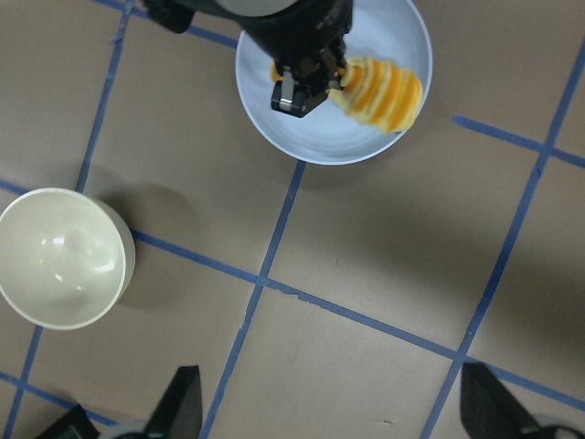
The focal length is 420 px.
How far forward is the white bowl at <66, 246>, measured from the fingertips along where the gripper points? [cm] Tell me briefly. That'd be 33.6 centimeters.
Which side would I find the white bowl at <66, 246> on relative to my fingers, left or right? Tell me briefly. Pretty sure it's left.
